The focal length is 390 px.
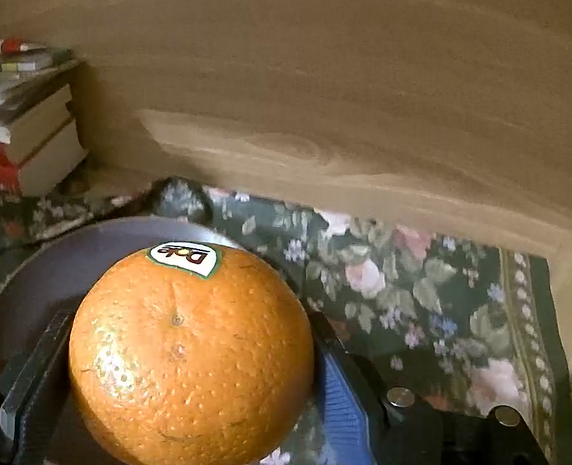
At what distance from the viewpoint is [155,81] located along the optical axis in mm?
321

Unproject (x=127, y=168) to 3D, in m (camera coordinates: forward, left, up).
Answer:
(0.389, 0.167, 0.069)

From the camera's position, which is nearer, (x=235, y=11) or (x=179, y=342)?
(x=179, y=342)

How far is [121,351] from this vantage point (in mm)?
77

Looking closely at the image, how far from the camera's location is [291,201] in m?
0.365

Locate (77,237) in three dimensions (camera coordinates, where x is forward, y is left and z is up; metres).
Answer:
(0.266, 0.156, -0.005)

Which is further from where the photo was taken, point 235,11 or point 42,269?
point 235,11

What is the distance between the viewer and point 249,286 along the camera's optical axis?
91 mm

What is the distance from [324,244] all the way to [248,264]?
23.7 cm

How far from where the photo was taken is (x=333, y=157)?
33.3cm

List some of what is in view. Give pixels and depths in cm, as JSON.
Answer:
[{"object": "large stickered orange", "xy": [193, 361], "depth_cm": 7.7}, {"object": "green floral tablecloth", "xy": [421, 310], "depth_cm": 29.3}]

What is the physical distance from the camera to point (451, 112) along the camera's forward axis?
28.2cm

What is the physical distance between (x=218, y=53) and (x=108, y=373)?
0.282m

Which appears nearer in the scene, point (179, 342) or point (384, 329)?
point (179, 342)

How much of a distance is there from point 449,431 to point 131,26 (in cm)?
35.1

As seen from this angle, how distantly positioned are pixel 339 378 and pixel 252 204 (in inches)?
10.58

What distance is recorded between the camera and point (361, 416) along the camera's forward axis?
75 millimetres

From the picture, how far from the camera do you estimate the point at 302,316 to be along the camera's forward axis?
0.324 ft
